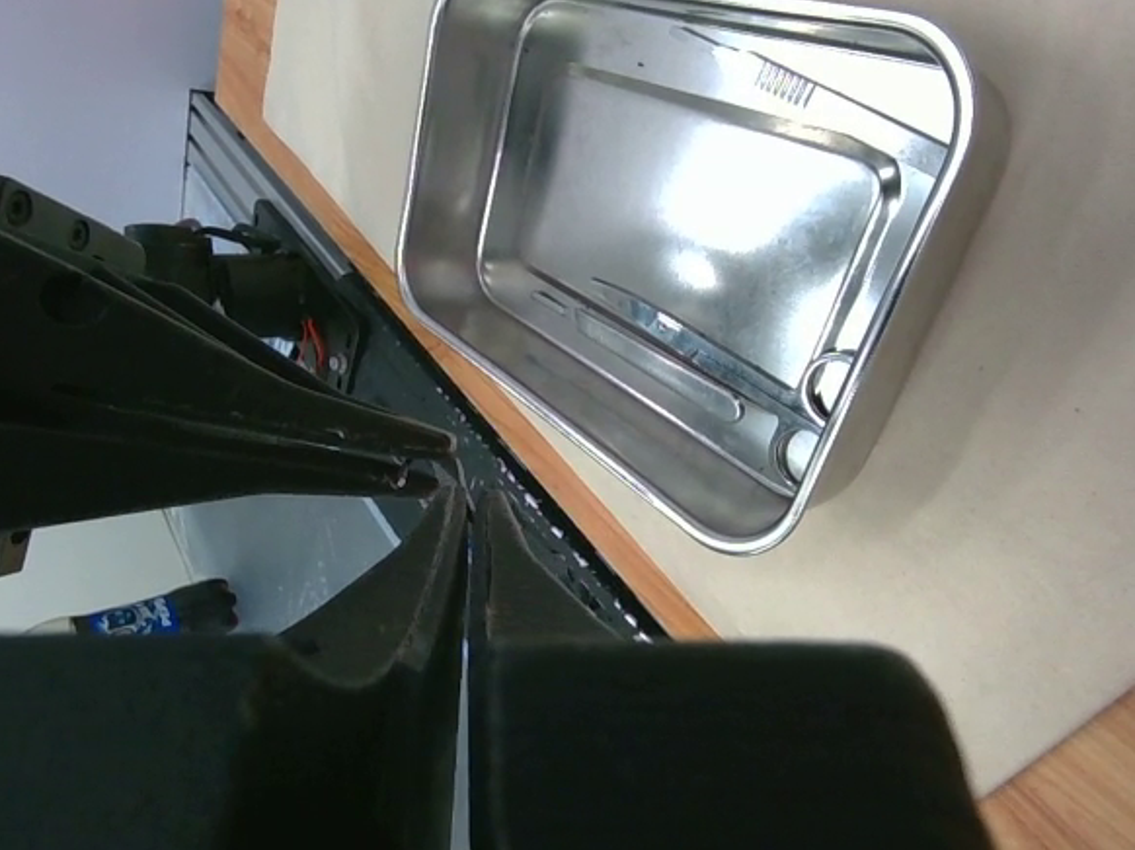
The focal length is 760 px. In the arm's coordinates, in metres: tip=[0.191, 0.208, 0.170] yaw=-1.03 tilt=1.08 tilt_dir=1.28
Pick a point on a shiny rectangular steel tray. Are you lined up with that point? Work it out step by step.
Shiny rectangular steel tray: pixel (695, 203)
Where the gripper would land, going straight down: (860, 423)
Error right in the picture ≈ -0.070 m
Error up in the picture ≈ 0.076 m
Picture right, in the arm's axes = (cos(yaw), sin(yaw)) = (cos(-1.03), sin(-1.03)) = (0.515, -0.857)
Picture up, in the arm's axes = (-sin(yaw), cos(yaw)) = (0.857, 0.515)
Move = error right × picture right + error up × picture up = -0.070 × (0.515, -0.857) + 0.076 × (0.857, 0.515) = (0.029, 0.099) m
Goal = tip + move = (0.191, 0.208) + (0.029, 0.099) = (0.220, 0.307) m
Distance to move = √(0.029² + 0.099²) = 0.103 m
Lined up (within 0.02 m)? 0.103 ≥ 0.02, so no
